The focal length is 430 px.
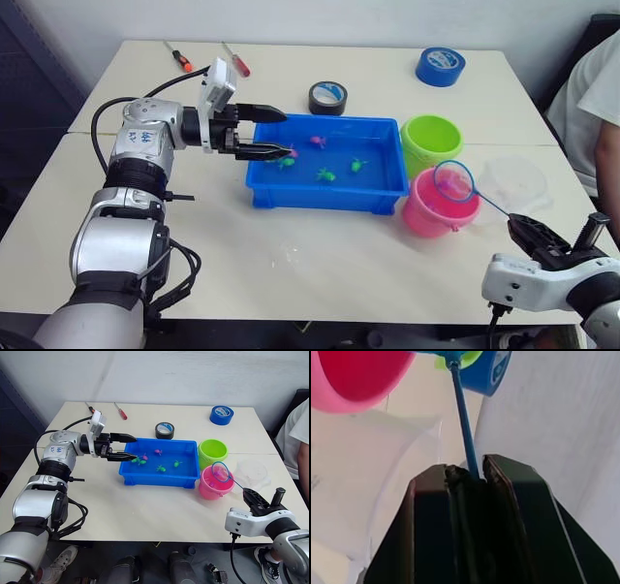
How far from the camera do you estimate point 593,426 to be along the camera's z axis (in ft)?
2.665

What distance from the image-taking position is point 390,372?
222mm

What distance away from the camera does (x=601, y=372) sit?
0.770m

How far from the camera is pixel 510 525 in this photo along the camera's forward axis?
0.067 m

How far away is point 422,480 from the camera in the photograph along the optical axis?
0.262ft

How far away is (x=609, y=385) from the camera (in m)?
0.775
